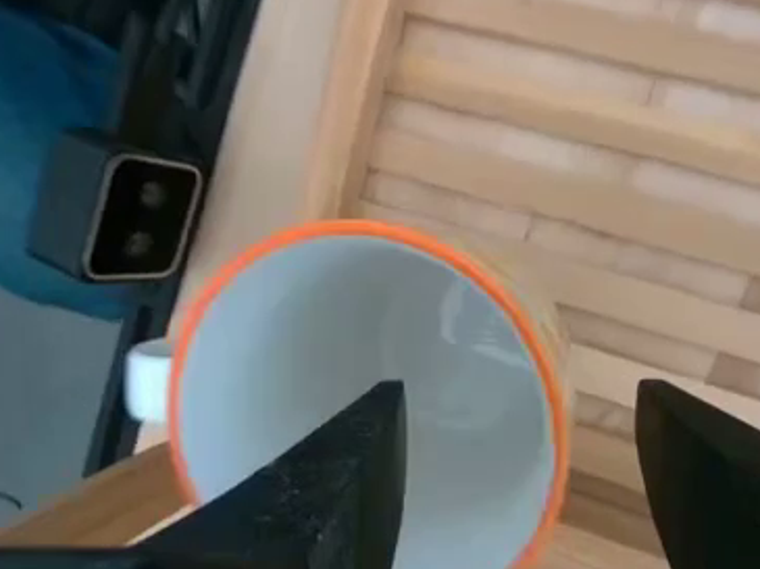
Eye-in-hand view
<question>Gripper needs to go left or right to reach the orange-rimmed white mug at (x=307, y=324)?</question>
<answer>The answer is left.</answer>
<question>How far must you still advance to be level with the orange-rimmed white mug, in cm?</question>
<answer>Something like 5.5 centimeters.</answer>
